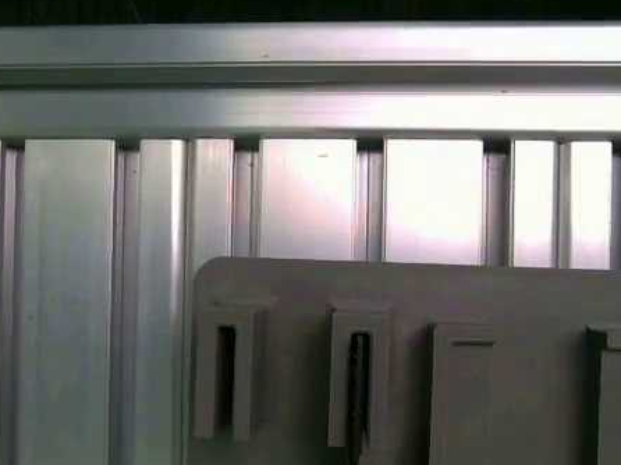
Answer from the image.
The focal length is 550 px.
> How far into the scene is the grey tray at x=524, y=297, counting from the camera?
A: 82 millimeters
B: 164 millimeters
B: 164 millimeters
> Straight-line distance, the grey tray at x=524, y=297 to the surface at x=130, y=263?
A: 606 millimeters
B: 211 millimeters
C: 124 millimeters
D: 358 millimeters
C: 124 millimeters
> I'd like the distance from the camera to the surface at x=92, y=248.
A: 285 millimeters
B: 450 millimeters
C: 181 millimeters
C: 181 millimeters
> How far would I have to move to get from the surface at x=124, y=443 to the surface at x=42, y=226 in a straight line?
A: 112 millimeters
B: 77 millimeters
B: 77 millimeters
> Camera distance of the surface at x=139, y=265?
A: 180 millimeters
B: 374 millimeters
A: 180 millimeters
